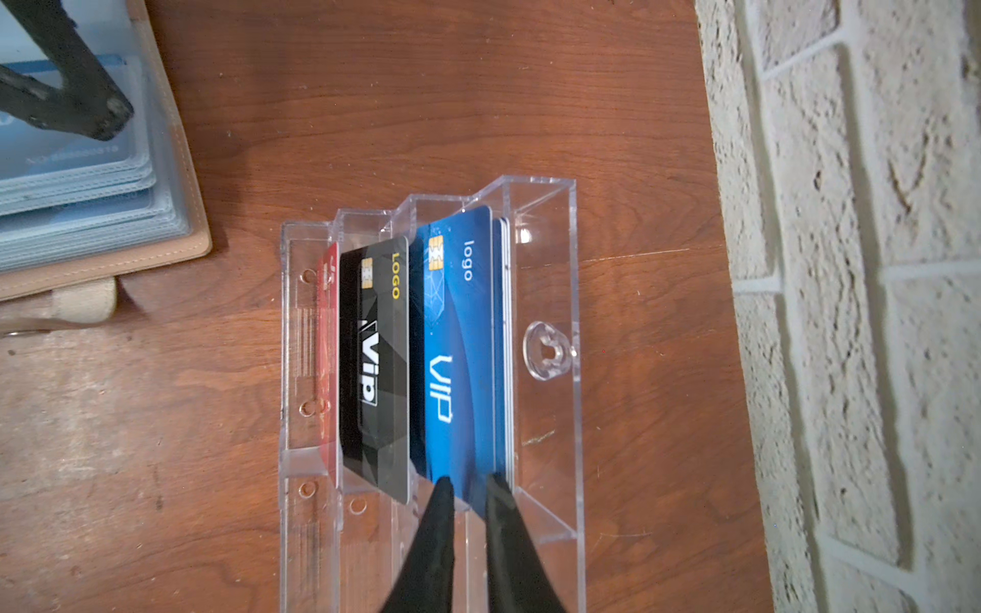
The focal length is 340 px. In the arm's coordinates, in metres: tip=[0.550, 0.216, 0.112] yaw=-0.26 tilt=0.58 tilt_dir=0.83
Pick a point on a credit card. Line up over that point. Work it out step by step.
Credit card: pixel (459, 345)
Where the gripper would land: (466, 482)
Error right in the picture ≈ -0.002 m
Error up in the picture ≈ 0.038 m
Picture right, in the arm's axes = (cos(yaw), sin(yaw)) = (cos(-0.26), sin(-0.26)) = (0.966, -0.257)
Picture up, in the arm's axes = (-sin(yaw), cos(yaw)) = (0.257, 0.966)
Move = error right · picture right + error up · picture up = -0.002 · (0.966, -0.257) + 0.038 · (0.257, 0.966) = (0.008, 0.037) m
Goal = tip + move = (0.550, 0.216) + (0.008, 0.037) = (0.558, 0.253) m
Distance to move = √(0.008² + 0.037²) = 0.038 m
Lined up already (within 0.02 m)? 0.038 ≥ 0.02, so no
